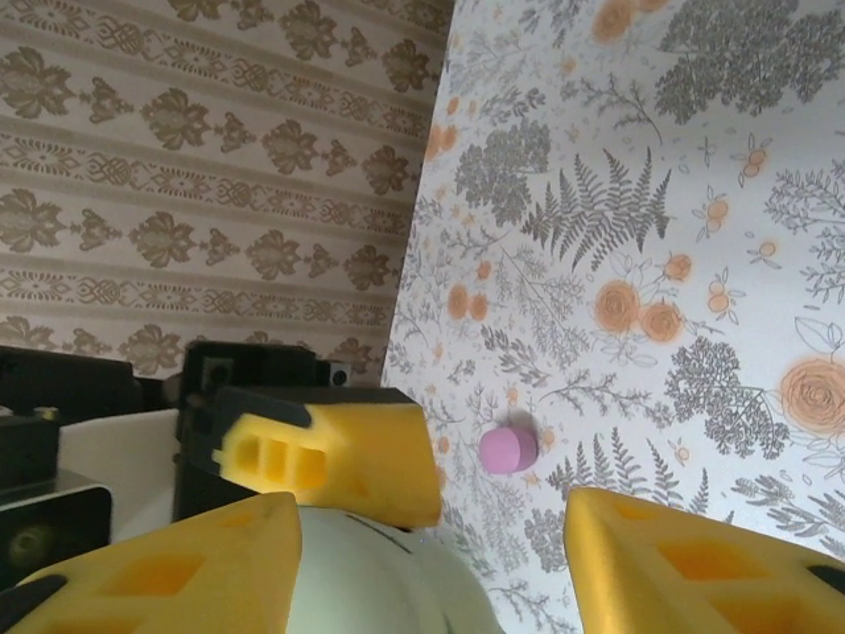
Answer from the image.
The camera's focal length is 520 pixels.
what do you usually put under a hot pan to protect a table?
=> a trivet or heatproof mat
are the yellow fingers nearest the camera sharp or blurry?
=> blurry
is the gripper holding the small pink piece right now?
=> no, it's sitting on the surface
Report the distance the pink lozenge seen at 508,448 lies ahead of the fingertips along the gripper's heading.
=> The axial distance from the jaws to the pink lozenge seen at 508,448 is 29.5 centimeters.
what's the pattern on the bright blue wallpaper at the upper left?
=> it's beige and brown, with ornate motifs in bands
